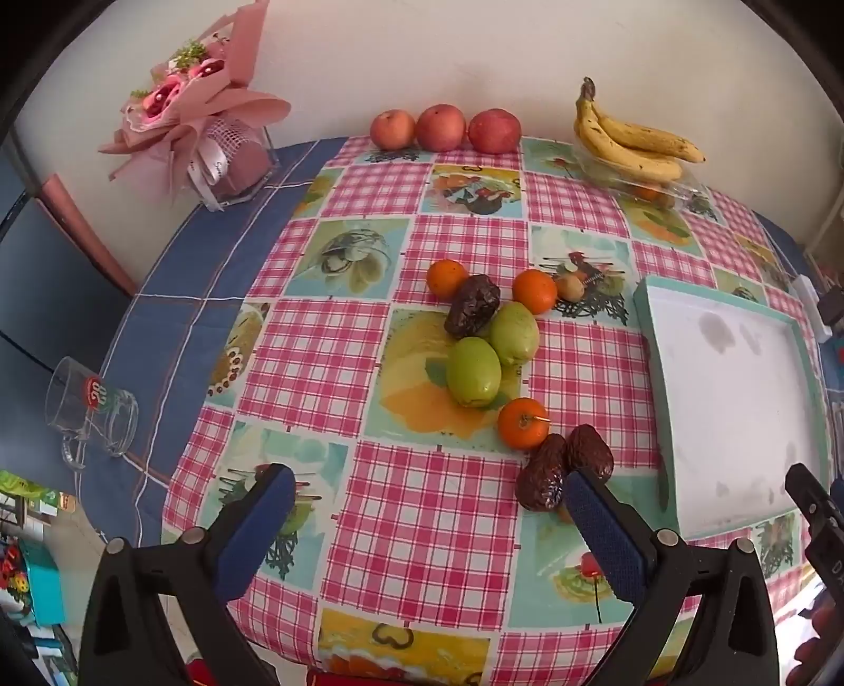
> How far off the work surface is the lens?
approx. 231 mm
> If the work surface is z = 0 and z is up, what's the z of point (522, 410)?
approx. 28 mm
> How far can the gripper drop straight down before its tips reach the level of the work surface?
approx. 99 mm
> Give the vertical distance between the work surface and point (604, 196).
approx. 0 mm
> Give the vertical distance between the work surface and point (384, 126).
approx. 43 mm
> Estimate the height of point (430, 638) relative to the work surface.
approx. 15 mm
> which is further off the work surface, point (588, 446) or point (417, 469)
point (588, 446)
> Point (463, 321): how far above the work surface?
approx. 20 mm
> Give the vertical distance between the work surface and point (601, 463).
approx. 28 mm
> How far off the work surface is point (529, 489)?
approx. 28 mm
